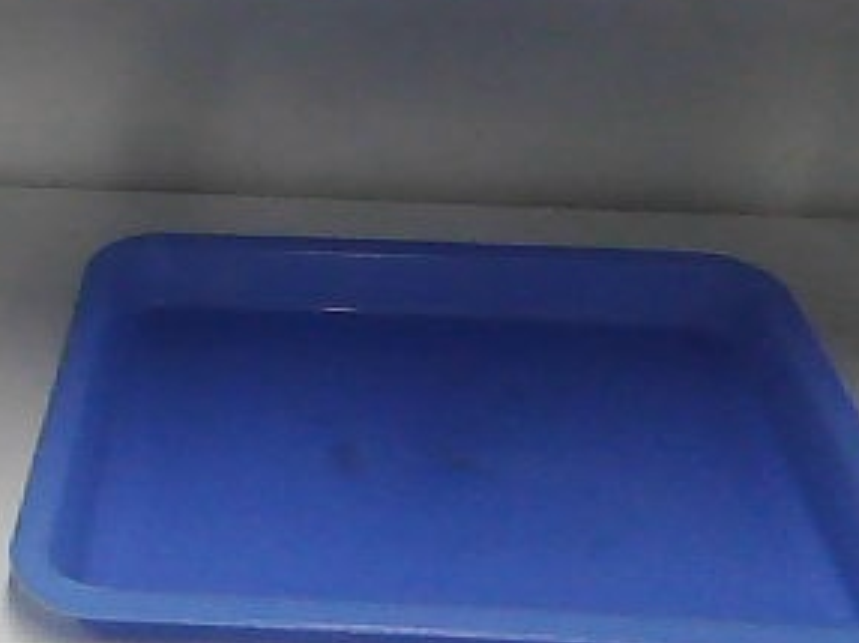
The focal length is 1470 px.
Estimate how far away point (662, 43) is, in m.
0.81
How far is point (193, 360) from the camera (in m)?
0.69
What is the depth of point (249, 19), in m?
0.83
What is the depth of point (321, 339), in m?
0.71
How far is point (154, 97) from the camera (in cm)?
85.2
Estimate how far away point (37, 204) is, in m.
0.83
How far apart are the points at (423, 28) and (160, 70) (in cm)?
15.1
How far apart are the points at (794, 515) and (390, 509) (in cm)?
16.3
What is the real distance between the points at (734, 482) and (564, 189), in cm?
26.2
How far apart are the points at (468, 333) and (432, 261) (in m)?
0.04
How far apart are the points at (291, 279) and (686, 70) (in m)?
0.26
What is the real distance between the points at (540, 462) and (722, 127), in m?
0.30
